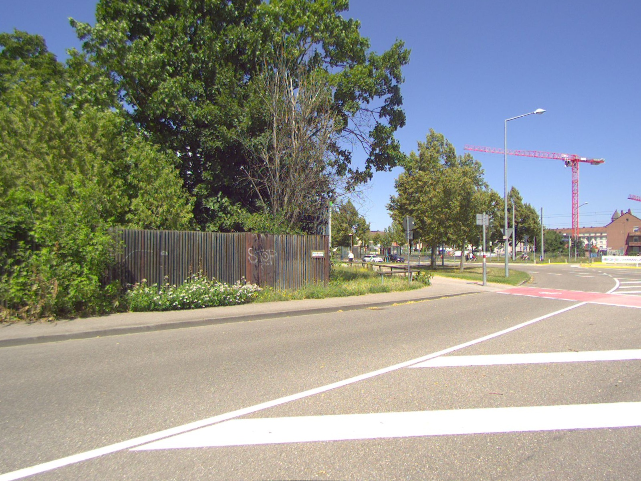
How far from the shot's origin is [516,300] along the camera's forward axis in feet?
40.8

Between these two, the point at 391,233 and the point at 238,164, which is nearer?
the point at 238,164

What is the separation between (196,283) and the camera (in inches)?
405

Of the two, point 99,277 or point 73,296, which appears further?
point 99,277

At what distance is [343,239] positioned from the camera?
72.7 metres

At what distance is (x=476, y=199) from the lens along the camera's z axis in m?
30.5

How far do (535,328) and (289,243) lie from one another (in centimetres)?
771

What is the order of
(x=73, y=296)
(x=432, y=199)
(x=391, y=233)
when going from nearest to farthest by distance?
(x=73, y=296)
(x=432, y=199)
(x=391, y=233)

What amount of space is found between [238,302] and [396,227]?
2821 inches

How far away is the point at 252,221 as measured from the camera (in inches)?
536

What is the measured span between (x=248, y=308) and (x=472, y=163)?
25727mm

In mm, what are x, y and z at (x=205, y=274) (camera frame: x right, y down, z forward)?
(-3386, 966, 11416)

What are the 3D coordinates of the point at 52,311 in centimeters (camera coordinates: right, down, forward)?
(-616, 156, 880)

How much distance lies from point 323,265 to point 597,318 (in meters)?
8.04

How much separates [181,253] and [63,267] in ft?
10.2

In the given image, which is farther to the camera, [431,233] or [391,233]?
[391,233]

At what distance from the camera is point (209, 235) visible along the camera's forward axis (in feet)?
37.8

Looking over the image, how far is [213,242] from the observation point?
11702 millimetres

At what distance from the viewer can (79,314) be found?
876 cm

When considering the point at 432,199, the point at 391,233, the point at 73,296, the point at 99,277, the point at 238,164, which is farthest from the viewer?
the point at 391,233

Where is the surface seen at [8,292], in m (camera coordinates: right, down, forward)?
(-6.49, 1.04, 7.93)

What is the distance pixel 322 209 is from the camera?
47.1 ft

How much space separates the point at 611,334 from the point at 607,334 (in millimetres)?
64
